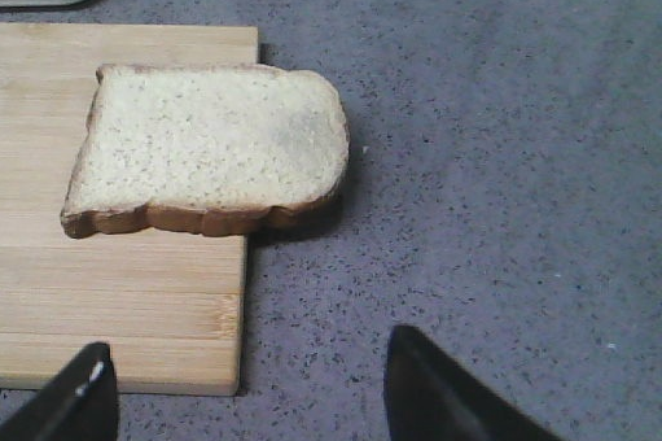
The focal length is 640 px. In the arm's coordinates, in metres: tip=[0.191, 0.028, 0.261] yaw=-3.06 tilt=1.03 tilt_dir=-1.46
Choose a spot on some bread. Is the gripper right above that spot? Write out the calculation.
Bread: pixel (235, 148)
Going straight down, the gripper lands: below the image
Offset right in the image ≈ -0.015 m
Offset up in the image ≈ 0.178 m
Image right, in the arm's axes = (cos(yaw), sin(yaw)) = (cos(-3.06), sin(-3.06)) = (-0.997, -0.082)
Image up, in the arm's axes = (-sin(yaw), cos(yaw)) = (0.082, -0.997)
Move = offset right · image right + offset up · image up = -0.015 · (-0.997, -0.082) + 0.178 · (0.082, -0.997) = (0.030, -0.176) m
Target = tip + move = (0.191, 0.028) + (0.030, -0.176) = (0.221, -0.148) m
Distance to move = √(0.030² + (-0.176)²) = 0.179 m
Lined up (within 0.02 m)? 0.179 ≥ 0.02, so no
